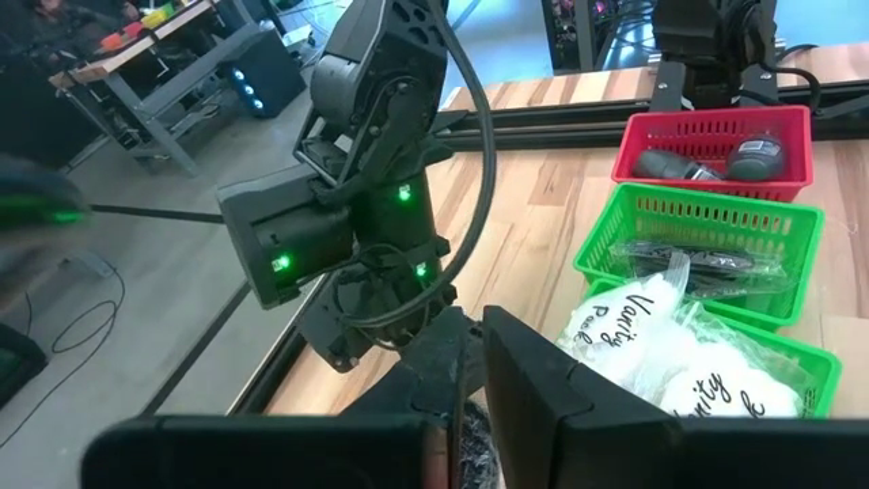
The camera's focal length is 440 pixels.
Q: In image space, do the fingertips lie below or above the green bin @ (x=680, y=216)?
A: In the photo, the fingertips are below the green bin @ (x=680, y=216).
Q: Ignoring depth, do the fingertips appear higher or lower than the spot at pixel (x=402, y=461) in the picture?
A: The fingertips are higher in the picture.
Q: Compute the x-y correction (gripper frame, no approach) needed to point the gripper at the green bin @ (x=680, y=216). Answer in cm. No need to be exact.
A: Move 21 cm right and 5 cm down.
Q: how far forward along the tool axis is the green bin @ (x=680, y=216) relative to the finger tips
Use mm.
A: Around 282 mm to go.
